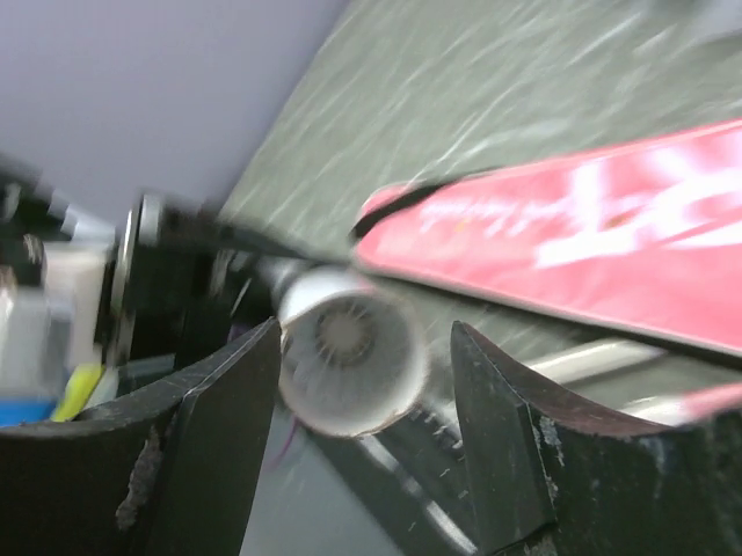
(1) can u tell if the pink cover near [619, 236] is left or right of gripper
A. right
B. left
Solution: A. right
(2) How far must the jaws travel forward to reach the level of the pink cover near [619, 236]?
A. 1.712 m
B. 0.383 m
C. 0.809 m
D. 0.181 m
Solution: D. 0.181 m
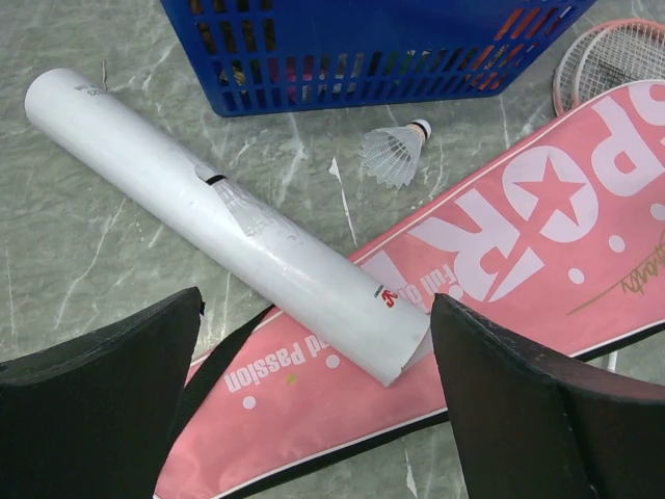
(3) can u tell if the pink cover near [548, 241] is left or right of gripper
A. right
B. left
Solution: A. right
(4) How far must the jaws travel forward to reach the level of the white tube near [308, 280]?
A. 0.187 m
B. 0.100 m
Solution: B. 0.100 m
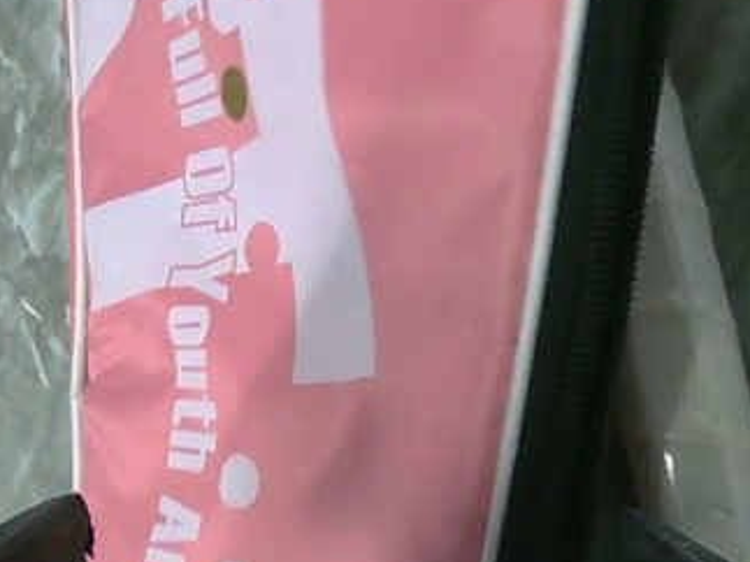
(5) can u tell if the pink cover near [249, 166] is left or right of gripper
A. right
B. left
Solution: B. left
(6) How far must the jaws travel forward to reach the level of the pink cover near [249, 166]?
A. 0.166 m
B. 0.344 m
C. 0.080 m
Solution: C. 0.080 m
